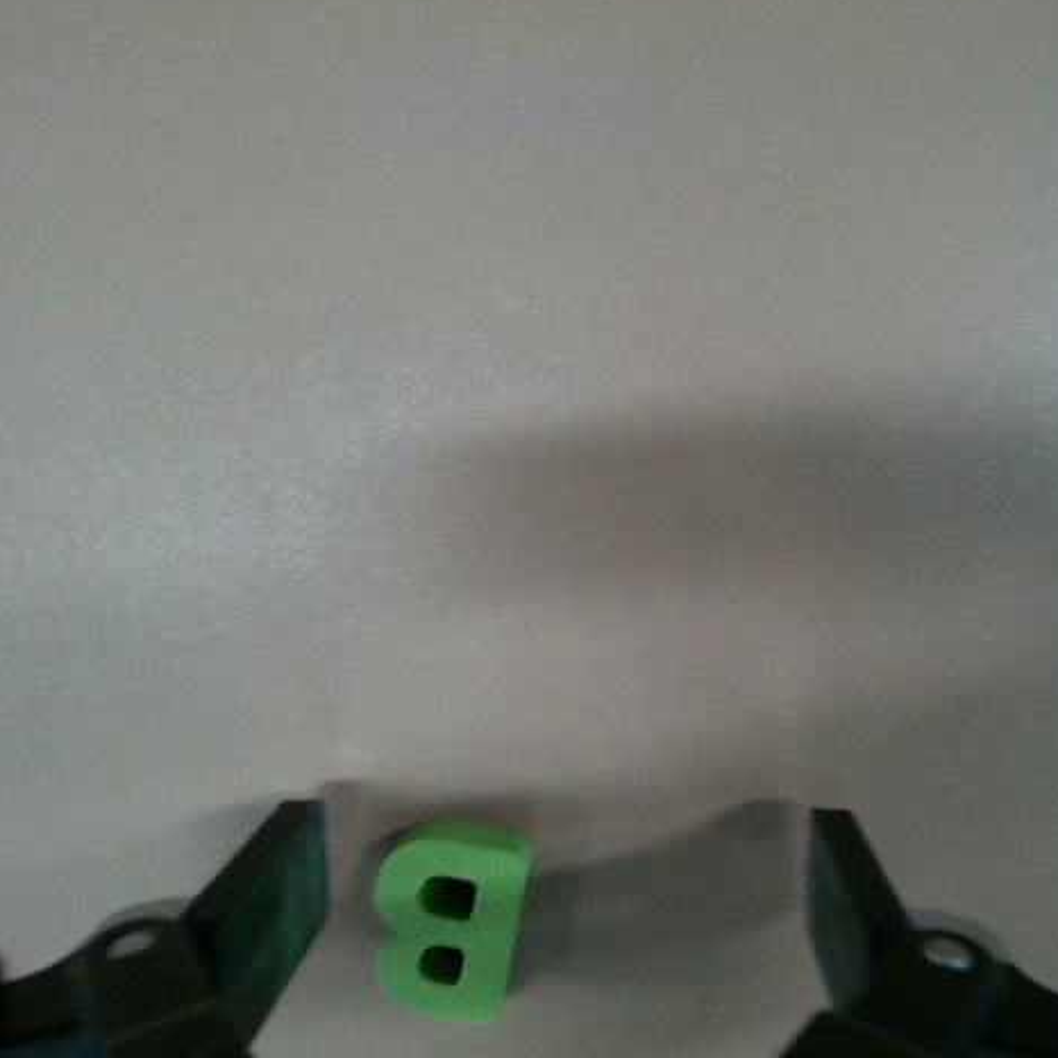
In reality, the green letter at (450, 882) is 2.4 centimetres wide.
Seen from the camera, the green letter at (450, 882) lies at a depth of 15.3 centimetres.
